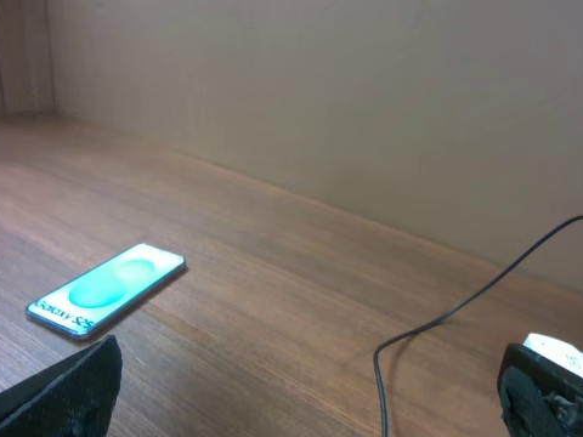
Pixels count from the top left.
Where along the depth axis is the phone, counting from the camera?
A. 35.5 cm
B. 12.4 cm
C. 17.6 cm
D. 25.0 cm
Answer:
A. 35.5 cm
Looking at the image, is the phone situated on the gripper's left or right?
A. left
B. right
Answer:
A. left
